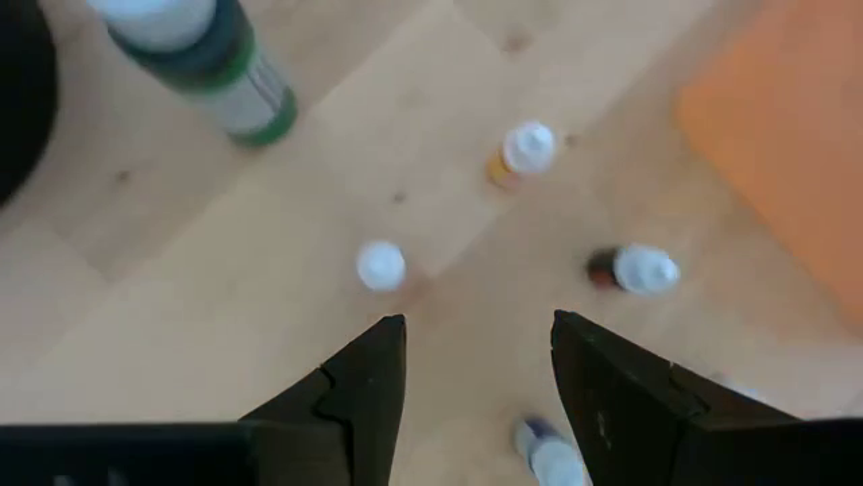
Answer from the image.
[INFO] distance from camera to the white cap: 0.182 m
[INFO] the bottle distance (gripper tips): 0.093 m
[INFO] side offset the white cap: 0.033 m to the left
